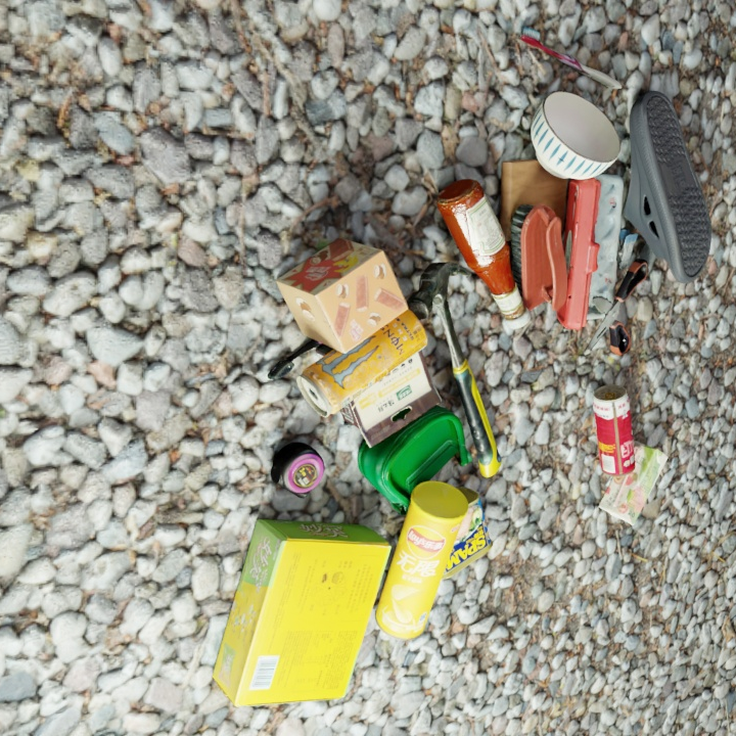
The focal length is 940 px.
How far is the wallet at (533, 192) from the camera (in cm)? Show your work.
Edge pixels: (509, 161), (509, 240)
Actual span ~ 10.2 cm
Span in the image = 240 - 161 = 79 px
Depth = focal length * actual span / span in the image = 940 * 10.2 / 79 = 121.4 cm
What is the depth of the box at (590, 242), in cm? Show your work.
Edge pixels: (598, 176), (586, 325)
Actual span ~ 20.2 cm
Span in the image = sqrt((598 - 586)**2 + (325 - 176)**2) = 149 px
Depth = focal length * actual span / span in the image = 940 * 20.2 / 149 = 127.4 cm
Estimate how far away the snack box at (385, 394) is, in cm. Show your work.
Edge pixels: (347, 422), (426, 369)
Actual span ~ 11.3 cm
Span in the image = sqrt((426 - 347)**2 + (422 - 369)**2) = 95 px
Depth = focal length * actual span / span in the image = 940 * 11.3 / 95 = 111.8 cm
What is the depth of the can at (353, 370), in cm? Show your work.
Edge pixels: (306, 399), (423, 326)
Actual span ~ 15.3 cm
Span in the image = sqrt((423 - 306)**2 + (399 - 326)**2) = 138 px
Depth = focal length * actual span / span in the image = 940 * 15.3 / 138 = 104.2 cm
